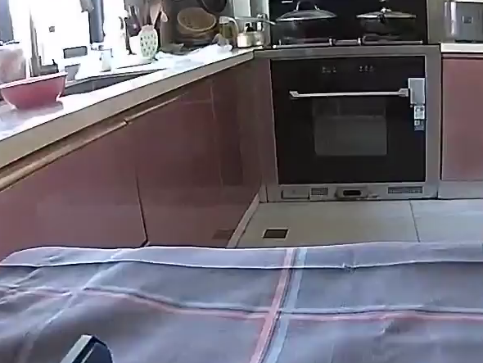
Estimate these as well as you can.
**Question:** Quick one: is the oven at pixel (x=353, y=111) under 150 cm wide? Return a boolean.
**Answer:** true

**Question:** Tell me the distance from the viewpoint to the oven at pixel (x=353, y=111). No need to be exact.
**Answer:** Maybe 2.40 m.

